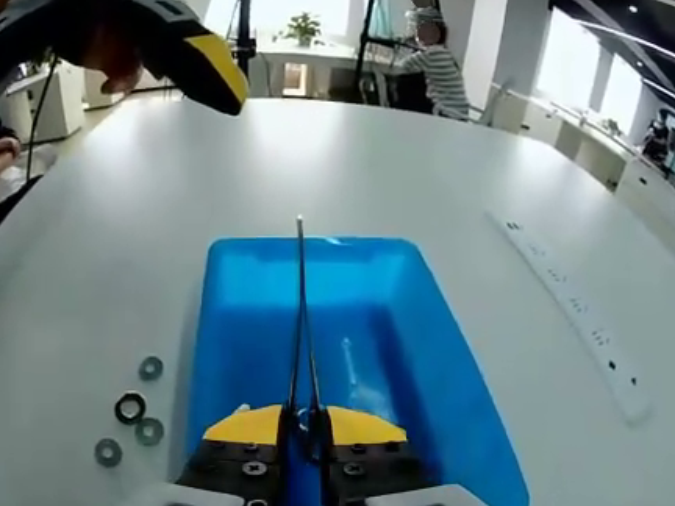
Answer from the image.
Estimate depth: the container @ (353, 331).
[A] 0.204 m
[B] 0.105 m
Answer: A
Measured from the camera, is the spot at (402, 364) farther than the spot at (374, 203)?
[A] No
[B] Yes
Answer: A
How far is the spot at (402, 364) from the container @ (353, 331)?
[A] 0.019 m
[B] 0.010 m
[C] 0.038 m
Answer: C
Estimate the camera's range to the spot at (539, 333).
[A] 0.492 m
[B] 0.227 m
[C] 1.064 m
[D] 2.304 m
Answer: B
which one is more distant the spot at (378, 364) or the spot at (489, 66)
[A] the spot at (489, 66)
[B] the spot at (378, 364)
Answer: A
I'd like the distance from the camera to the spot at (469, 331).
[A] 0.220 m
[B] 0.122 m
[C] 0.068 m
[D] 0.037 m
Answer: A
